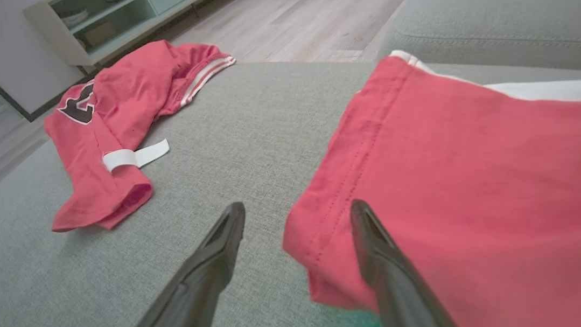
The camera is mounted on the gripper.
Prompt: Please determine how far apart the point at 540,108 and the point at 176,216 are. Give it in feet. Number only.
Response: 0.8

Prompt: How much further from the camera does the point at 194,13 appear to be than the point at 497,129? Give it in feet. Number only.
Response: 7.5

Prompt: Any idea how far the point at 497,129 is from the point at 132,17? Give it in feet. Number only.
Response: 7.7

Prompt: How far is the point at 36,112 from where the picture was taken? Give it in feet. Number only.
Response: 5.6

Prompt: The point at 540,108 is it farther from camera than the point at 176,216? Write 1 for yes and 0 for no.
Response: 0

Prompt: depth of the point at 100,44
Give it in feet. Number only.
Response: 5.8

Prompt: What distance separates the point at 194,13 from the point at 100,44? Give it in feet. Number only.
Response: 3.0

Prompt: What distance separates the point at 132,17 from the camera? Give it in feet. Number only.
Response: 6.2

